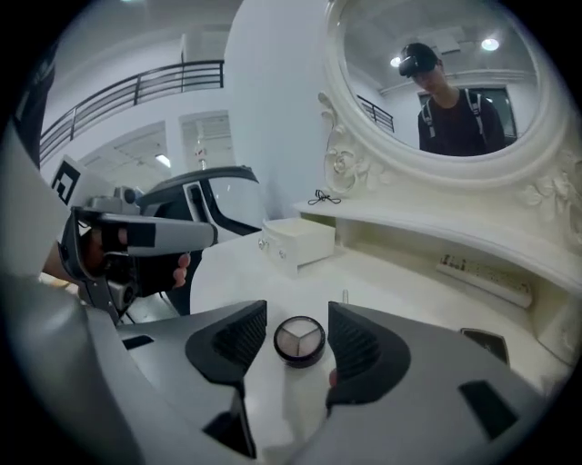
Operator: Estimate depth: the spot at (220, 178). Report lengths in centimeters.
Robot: 54.1 cm
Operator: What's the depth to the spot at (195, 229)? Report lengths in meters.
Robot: 0.104 m
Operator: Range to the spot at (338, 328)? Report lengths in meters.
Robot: 0.080 m
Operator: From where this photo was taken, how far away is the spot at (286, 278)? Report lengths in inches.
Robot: 9.1 in
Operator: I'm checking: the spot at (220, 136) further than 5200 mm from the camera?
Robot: No
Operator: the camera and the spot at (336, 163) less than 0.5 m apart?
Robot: Yes
